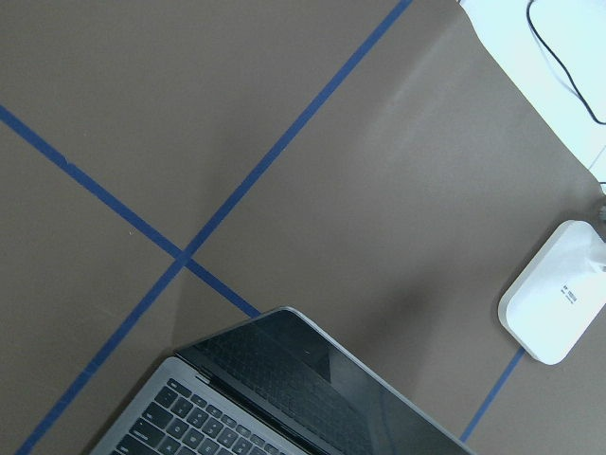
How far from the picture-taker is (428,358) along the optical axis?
48.5 cm

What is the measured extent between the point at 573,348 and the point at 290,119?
0.44 meters

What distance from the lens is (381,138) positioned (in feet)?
1.52

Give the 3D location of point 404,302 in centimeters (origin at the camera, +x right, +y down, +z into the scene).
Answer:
(11.0, 8.0, 47.6)

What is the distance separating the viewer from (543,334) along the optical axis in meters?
0.52

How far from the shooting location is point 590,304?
532mm

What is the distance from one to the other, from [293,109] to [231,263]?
0.537ft

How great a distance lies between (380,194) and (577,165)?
0.26 m

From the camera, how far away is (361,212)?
0.46 meters

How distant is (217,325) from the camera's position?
0.43 metres

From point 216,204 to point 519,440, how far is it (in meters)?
0.45

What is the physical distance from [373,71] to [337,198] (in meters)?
0.14

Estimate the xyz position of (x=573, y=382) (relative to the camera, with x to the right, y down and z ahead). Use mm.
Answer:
(334, 189, 540)

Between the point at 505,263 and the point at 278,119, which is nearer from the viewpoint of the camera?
the point at 278,119

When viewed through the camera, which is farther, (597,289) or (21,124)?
(597,289)

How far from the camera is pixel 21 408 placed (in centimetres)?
38.6

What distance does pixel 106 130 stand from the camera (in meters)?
0.40

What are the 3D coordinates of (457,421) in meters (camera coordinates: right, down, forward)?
(0.175, 0.217, 0.496)

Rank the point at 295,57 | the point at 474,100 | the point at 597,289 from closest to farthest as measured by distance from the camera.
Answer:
the point at 295,57
the point at 474,100
the point at 597,289

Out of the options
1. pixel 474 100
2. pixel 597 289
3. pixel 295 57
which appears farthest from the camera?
pixel 597 289

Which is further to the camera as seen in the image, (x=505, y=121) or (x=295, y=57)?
(x=505, y=121)

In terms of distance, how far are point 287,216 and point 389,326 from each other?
0.16 metres

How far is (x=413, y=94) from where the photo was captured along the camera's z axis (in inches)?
18.50
